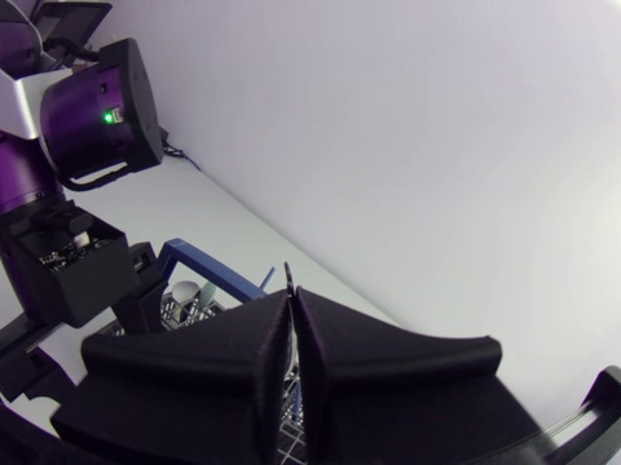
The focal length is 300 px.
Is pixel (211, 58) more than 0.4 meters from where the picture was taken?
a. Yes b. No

a.

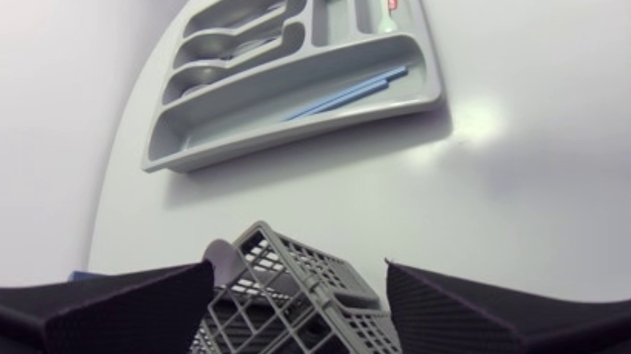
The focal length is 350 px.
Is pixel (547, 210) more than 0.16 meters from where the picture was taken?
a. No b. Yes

b.

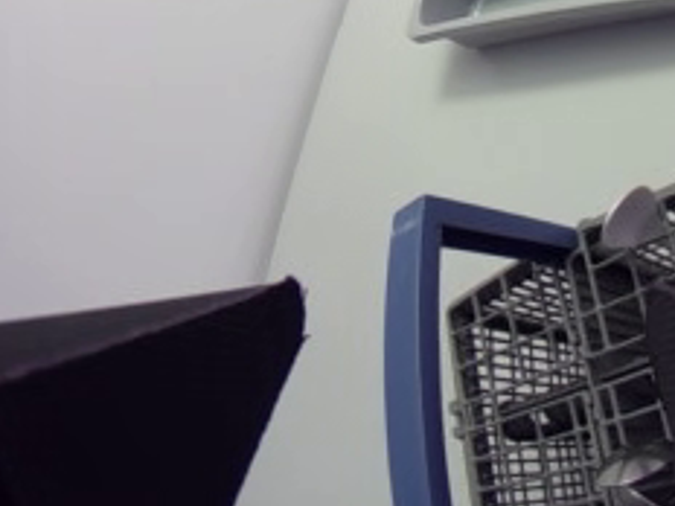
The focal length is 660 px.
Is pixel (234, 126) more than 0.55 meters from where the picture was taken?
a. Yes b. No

a.

